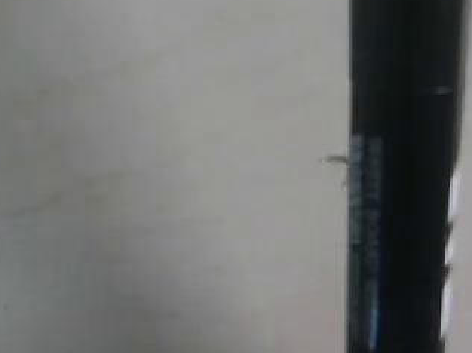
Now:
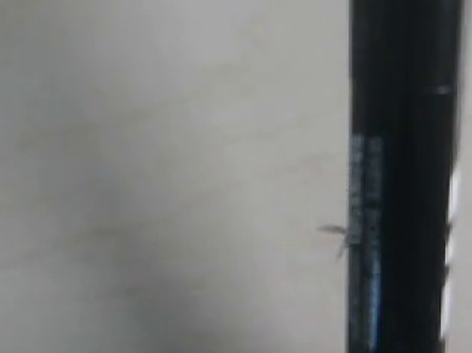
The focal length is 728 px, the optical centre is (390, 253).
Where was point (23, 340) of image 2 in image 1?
[60, 281]
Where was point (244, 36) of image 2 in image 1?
out of view
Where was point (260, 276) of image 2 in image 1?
[271, 211]
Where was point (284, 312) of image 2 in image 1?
[296, 244]
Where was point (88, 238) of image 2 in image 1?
[111, 183]
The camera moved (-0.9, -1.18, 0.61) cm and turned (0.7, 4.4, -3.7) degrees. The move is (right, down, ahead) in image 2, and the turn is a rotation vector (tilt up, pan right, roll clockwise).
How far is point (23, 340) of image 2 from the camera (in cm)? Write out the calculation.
In image 1: (60, 281)
Lens distortion: small
Without the rotation = (60, 281) rotated by (-0.7, -4.4, 3.7) degrees = (-12, 267)
Parallax in y = 267 − 340 = -73 px
Pixels from centre = 267 − 253 = 14 px
Depth = (focal length × move down − pixels from centre × move ahead) / parallax = (728 × (-1.18) − 14 × 0.61) / (-73) = (-859.04 − 8.54) / (-73) = -867.58 / (-73) = 11.9 cm
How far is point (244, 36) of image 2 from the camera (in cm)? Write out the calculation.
In image 1: out of view, so can't triangulate
Depth by eye ≈ 11.7 cm
